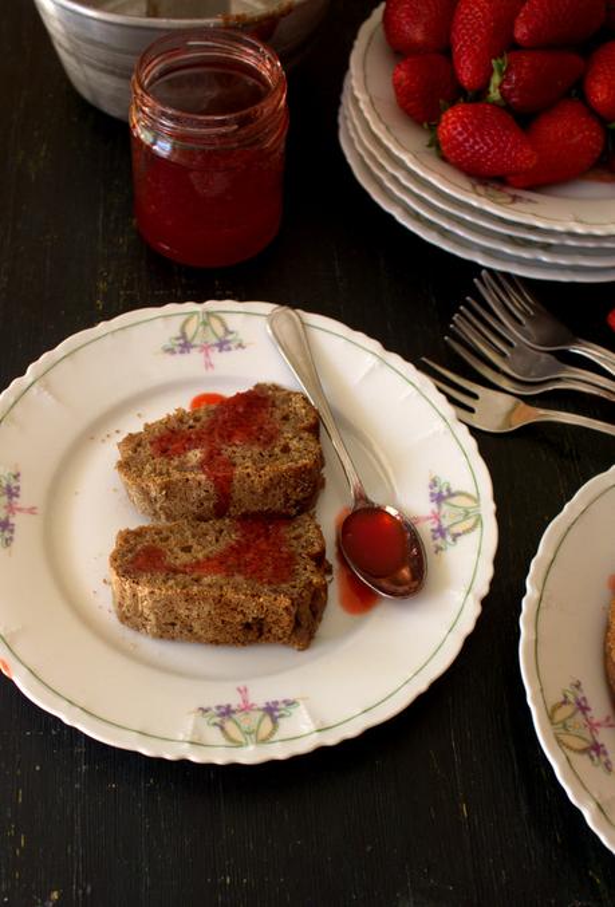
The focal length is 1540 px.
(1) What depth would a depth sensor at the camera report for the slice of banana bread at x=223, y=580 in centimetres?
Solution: 56.3
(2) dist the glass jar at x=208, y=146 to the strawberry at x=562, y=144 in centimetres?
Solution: 15.4
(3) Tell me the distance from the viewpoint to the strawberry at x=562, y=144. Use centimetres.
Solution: 66.4
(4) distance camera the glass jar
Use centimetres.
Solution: 63.3
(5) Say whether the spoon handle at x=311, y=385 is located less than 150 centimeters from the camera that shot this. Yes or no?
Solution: Yes
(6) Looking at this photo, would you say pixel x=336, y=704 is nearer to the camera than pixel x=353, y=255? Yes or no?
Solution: Yes
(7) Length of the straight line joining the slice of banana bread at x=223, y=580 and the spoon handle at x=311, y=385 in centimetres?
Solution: 10.4
